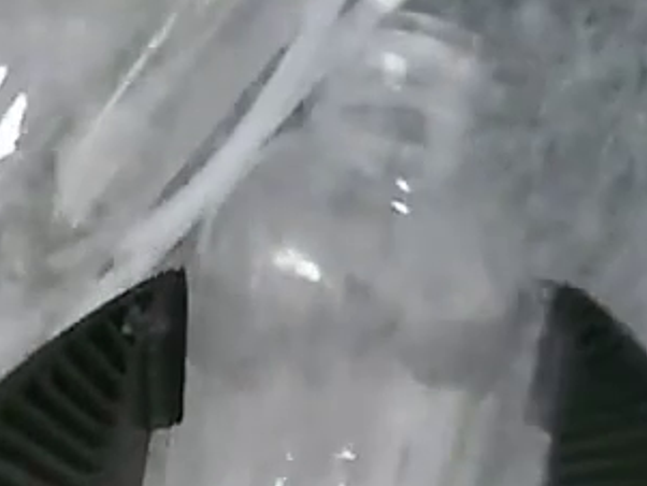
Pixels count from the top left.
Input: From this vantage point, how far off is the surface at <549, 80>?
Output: It's roughly 14.1 cm from the lens.
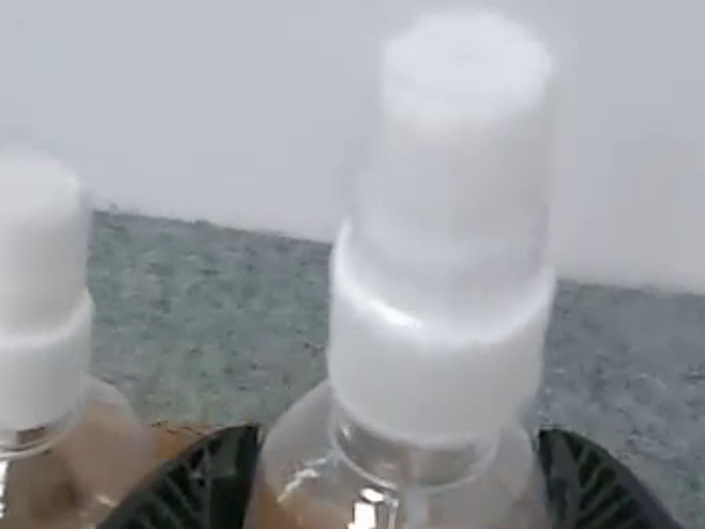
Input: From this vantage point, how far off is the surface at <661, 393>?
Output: It's roughly 33.9 cm from the lens.
